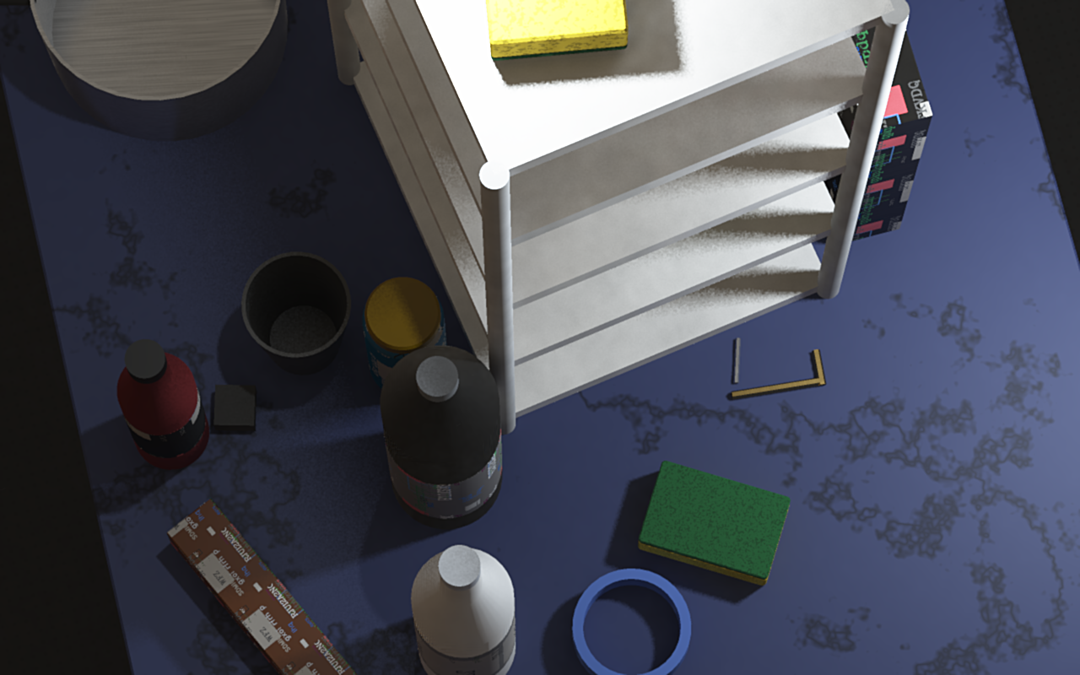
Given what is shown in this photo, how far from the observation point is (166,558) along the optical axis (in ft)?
10.806

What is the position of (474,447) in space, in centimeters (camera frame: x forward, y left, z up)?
(307.5, 4.8, -8.1)

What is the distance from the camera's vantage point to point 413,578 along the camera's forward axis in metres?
3.289

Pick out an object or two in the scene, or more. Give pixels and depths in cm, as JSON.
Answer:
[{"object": "hex key", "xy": [790, 385], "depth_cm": 332.4}, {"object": "bottle", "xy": [443, 436], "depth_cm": 305.5}]

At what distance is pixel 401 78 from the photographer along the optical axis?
303.9cm

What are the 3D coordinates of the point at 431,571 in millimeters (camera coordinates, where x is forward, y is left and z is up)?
(3074, 79, -171)

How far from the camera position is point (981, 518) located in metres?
3.302

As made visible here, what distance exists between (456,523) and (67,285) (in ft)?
1.214

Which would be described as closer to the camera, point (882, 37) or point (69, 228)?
point (882, 37)

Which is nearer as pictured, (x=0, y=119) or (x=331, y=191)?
(x=331, y=191)

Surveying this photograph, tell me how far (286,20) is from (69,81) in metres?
0.187

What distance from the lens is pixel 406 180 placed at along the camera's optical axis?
11.010 feet

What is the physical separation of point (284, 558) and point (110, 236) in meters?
0.299

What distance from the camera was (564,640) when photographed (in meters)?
3.276

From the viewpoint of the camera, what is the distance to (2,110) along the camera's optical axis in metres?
4.319

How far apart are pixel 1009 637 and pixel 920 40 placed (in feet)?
1.624

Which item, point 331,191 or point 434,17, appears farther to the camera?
point 331,191

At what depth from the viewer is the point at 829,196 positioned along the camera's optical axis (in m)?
3.184
